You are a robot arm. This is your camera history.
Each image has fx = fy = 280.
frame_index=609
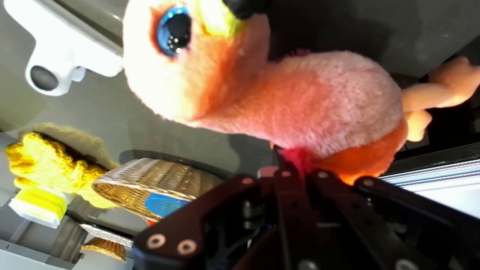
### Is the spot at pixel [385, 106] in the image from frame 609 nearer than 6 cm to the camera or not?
nope

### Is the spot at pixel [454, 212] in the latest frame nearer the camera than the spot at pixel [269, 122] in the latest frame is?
yep

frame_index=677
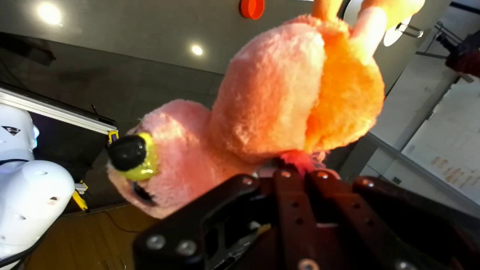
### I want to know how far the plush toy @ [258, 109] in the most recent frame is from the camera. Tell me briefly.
Close to 13.9 cm.

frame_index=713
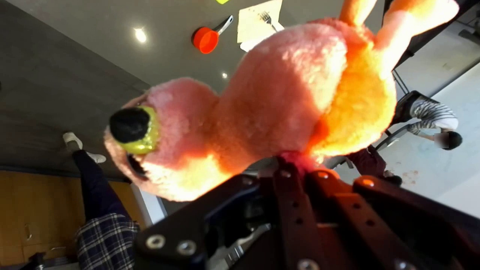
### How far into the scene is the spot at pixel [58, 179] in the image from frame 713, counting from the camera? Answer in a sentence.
It's about 203.3 cm away.

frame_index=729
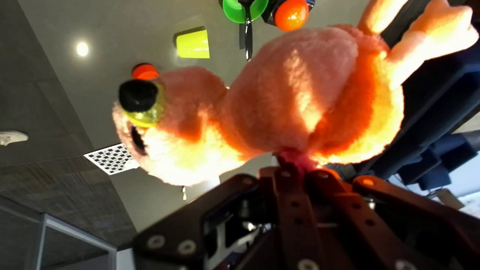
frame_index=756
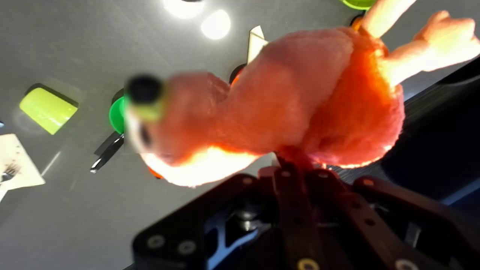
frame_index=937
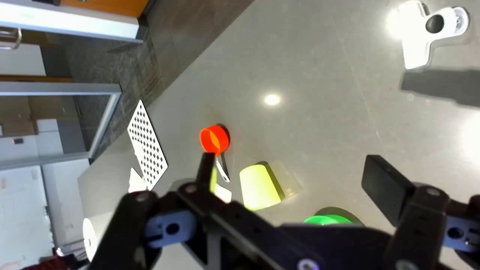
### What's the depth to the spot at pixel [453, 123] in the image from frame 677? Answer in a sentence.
That's 390.6 cm.

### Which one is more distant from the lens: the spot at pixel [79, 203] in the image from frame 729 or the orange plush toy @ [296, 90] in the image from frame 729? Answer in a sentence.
That's the spot at pixel [79, 203] in the image from frame 729.

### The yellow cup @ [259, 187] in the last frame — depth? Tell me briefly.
Estimated at 56.8 cm.

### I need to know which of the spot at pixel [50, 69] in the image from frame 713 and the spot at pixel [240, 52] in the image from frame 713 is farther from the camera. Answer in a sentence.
The farther one is the spot at pixel [50, 69] in the image from frame 713.

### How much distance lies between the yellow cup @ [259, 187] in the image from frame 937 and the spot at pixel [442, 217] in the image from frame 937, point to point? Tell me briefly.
Close to 48.3 cm.

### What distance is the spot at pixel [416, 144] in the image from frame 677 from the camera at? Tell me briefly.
Maybe 426.5 cm.

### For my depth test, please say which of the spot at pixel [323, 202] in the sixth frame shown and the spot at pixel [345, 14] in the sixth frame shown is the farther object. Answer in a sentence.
My answer is the spot at pixel [323, 202] in the sixth frame shown.

